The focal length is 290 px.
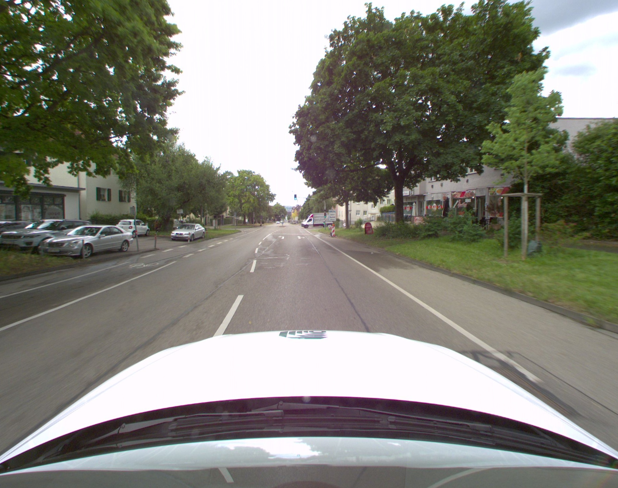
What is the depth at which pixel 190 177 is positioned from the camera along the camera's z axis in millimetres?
26907

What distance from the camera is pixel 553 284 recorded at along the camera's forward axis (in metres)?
5.70

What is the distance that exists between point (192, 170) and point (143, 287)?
23.2 m

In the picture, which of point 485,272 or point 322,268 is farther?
point 322,268

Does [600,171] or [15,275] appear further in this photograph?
[600,171]

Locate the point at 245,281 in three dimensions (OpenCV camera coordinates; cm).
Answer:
(-172, 98, 780)

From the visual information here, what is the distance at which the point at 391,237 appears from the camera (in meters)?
18.3

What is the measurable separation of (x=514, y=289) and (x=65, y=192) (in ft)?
105

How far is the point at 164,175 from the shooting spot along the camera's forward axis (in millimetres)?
29314

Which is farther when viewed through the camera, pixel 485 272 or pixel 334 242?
pixel 334 242

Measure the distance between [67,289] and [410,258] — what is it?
1092cm

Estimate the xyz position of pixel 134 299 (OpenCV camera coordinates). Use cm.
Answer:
(-364, 113, 599)

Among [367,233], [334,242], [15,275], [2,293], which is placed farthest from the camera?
[367,233]

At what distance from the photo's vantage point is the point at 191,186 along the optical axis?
27.7 m

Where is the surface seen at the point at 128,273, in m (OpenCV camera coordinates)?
(-5.96, 0.94, 9.37)

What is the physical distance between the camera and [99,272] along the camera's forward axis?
935cm

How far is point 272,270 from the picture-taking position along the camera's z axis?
31.5 feet

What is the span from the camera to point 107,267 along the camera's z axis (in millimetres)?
10674

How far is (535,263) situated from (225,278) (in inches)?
322

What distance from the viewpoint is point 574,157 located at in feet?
44.3

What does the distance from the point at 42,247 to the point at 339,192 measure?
31103 millimetres

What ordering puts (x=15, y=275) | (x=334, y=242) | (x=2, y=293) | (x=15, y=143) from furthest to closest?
(x=334, y=242)
(x=15, y=143)
(x=15, y=275)
(x=2, y=293)

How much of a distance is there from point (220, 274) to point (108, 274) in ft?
12.2
